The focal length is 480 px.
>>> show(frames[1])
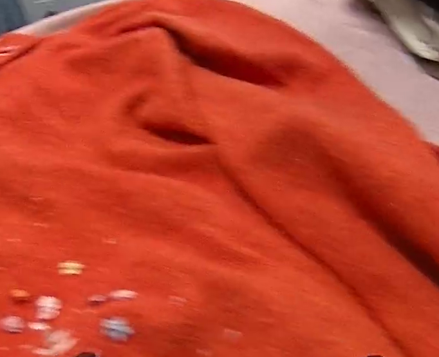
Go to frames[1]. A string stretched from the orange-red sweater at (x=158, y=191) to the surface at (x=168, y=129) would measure 6.7 centimetres.
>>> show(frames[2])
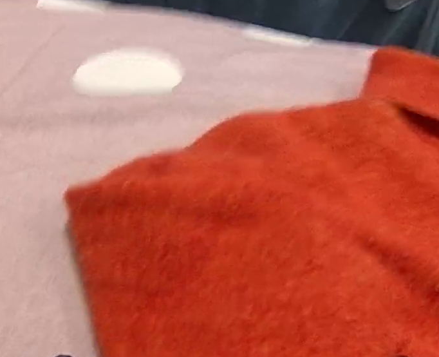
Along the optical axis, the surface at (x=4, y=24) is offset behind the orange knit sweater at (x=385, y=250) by 17.1 centimetres.
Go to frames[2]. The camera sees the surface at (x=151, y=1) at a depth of 82.8 centimetres.
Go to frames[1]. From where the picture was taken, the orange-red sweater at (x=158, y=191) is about 28.9 centimetres away.
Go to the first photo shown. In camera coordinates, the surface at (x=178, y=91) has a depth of 35.3 centimetres.
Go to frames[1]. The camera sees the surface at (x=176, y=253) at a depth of 25.4 centimetres.
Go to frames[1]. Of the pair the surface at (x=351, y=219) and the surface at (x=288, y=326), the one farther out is the surface at (x=351, y=219).
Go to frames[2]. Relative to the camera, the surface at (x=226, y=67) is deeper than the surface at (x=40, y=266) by 12.9 centimetres.
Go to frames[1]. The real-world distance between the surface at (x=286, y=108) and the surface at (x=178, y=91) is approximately 8.7 centimetres.
